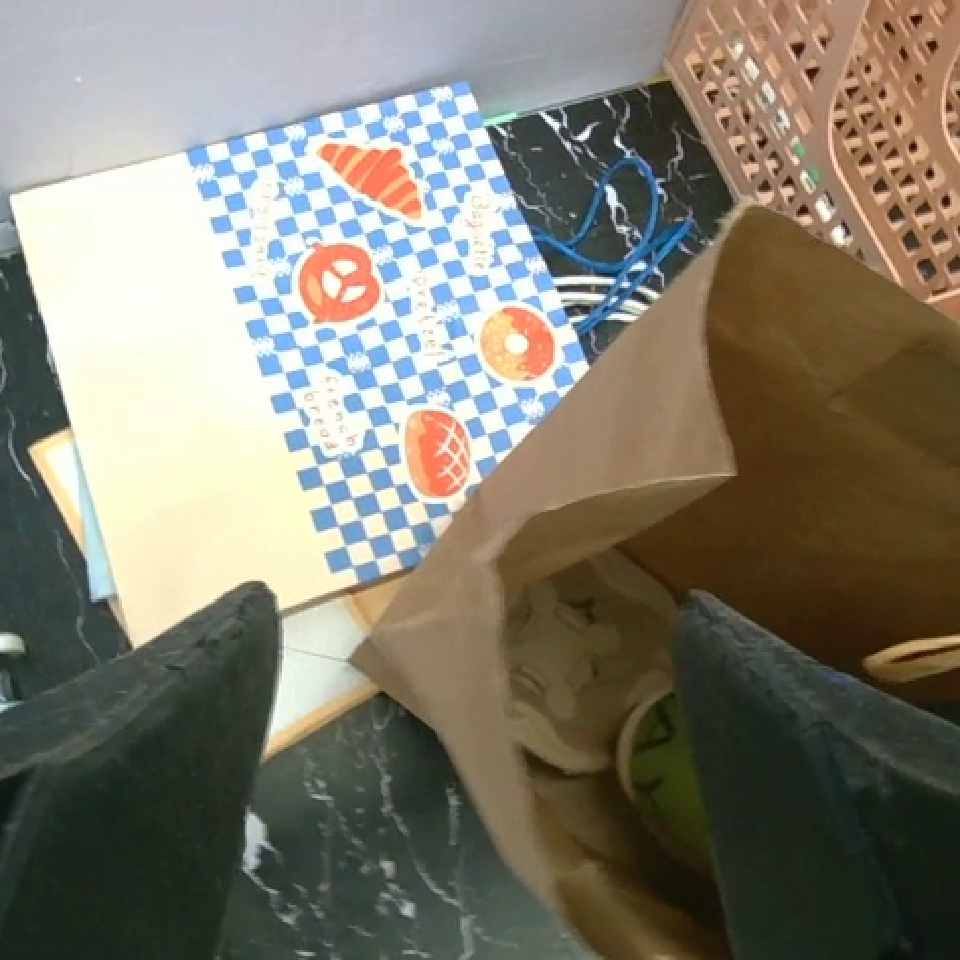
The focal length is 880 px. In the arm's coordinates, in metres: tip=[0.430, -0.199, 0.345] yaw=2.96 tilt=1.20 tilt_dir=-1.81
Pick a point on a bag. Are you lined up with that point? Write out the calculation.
Bag: pixel (839, 470)
Spot straight below the gripper: (386, 725)
Gap right in the picture ≈ 0.129 m
Gap up in the picture ≈ 0.064 m
Picture right, in the arm's axes = (cos(yaw), sin(yaw)) = (cos(2.96), sin(2.96)) = (-0.984, 0.181)
Picture up, in the arm's axes = (-sin(yaw), cos(yaw)) = (-0.181, -0.984)
Move = gap right × picture right + gap up × picture up = 0.129 × (-0.984, 0.181) + 0.064 × (-0.181, -0.984) = (-0.139, -0.040) m
Target = tip + move = (0.430, -0.199) + (-0.139, -0.040) = (0.291, -0.239) m
Length of the move = √((-0.139)² + (-0.040)²) = 0.145 m
Lined up (within 0.02 m)? 0.145 ≥ 0.02, so no
